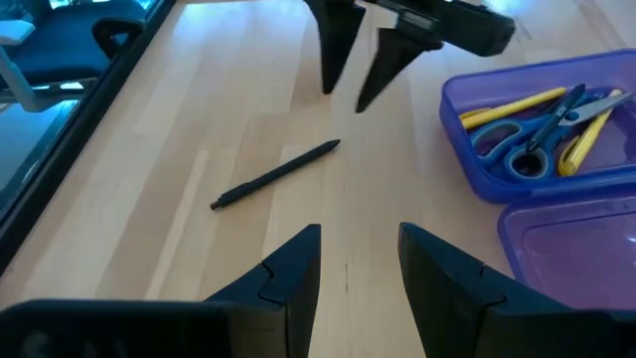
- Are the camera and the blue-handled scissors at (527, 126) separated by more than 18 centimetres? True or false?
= True.
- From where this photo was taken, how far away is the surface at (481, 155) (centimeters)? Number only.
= 31.2
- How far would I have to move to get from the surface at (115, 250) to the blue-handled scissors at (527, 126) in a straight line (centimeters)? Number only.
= 41.0
